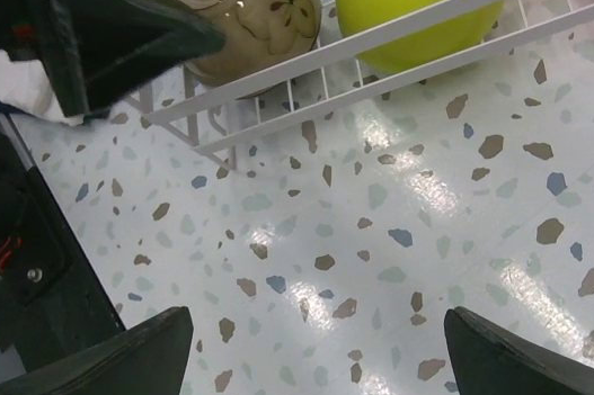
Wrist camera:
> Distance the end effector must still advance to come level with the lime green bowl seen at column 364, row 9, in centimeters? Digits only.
20.3
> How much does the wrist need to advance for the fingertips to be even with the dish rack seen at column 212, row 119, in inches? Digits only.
10.4
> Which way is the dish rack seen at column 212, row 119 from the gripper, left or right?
left
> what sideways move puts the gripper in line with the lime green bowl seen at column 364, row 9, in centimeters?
2.8 to the right
